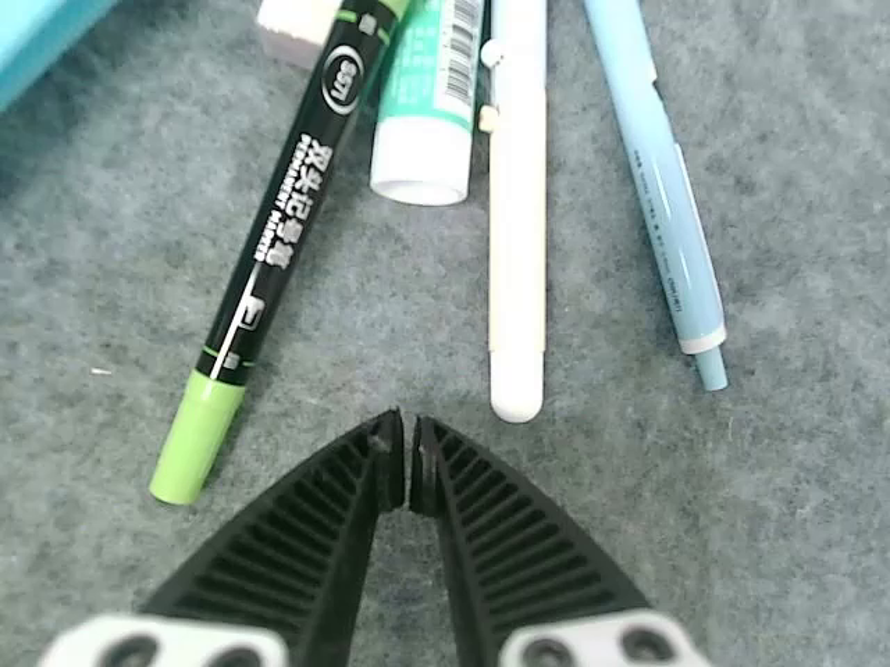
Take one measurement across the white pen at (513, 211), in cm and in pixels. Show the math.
Real span ≈ 1.2 cm
Endpoints: (490, 211), (545, 211)
Span in the image = 545 - 490 = 55 px
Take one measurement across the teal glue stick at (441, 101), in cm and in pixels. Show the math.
Real span ≈ 1.9 cm
Endpoints: (379, 96), (475, 105)
Span in the image = √((475 - 379)² + (105 - 96)²) = 96 px
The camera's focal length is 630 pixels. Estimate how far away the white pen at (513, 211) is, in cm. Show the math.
Depth = focal length × real span / span in the image = 630 × 1.2 / 55 = 13.7 cm
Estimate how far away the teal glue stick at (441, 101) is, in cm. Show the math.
Depth = focal length × real span / span in the image = 630 × 1.9 / 96 = 12.5 cm
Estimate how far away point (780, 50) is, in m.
0.158
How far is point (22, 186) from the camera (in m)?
0.119
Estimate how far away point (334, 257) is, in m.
0.132
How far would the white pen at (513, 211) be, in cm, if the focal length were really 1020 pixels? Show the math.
Depth = focal length × real span / span in the image = 1020 × 1.2 / 55 = 22.3 cm
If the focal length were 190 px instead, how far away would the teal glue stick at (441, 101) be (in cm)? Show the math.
Depth = focal length × real span / span in the image = 190 × 1.9 / 96 = 3.8 cm
